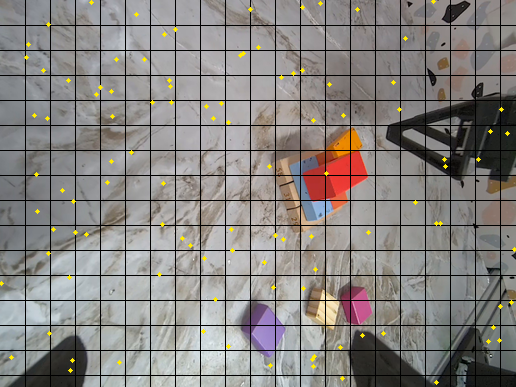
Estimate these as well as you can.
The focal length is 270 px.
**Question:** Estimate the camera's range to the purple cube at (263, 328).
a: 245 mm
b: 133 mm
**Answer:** a

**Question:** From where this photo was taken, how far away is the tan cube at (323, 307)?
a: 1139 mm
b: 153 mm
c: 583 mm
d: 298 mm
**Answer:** d

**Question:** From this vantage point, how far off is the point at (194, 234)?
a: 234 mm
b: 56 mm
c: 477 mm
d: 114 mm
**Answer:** a

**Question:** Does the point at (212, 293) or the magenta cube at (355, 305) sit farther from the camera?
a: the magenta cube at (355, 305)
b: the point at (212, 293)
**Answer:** a

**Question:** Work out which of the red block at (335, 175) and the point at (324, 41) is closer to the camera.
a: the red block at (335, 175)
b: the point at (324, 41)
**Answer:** a

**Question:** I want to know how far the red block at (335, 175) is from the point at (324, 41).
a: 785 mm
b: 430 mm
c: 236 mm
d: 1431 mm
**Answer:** c

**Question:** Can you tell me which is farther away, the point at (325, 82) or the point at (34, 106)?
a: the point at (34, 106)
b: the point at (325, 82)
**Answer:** b

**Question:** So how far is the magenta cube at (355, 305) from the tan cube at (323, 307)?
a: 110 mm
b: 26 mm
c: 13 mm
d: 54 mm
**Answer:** d

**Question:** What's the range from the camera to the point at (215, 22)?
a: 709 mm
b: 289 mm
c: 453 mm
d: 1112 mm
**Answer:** b

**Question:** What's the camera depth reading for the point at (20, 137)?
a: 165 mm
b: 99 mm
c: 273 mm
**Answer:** a

